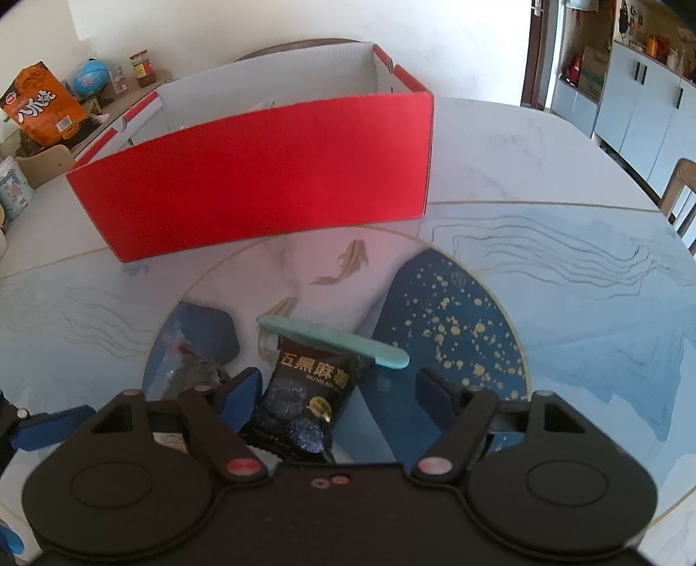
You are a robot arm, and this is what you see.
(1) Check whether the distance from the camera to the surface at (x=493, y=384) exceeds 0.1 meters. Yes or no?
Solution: yes
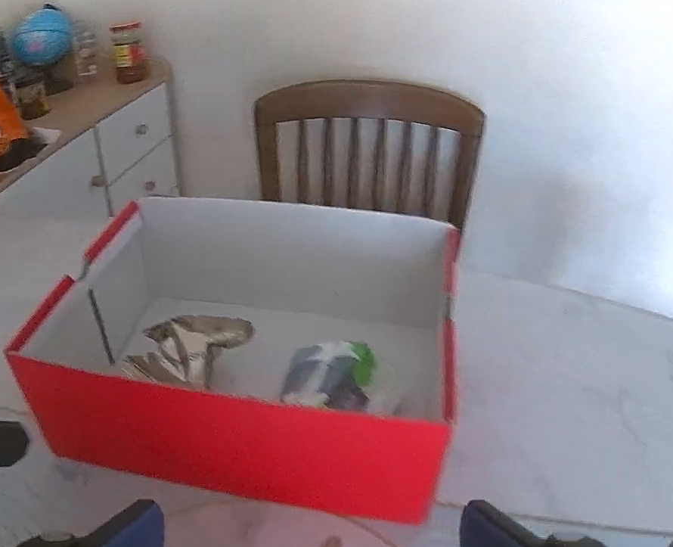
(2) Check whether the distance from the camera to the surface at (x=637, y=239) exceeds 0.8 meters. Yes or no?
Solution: yes
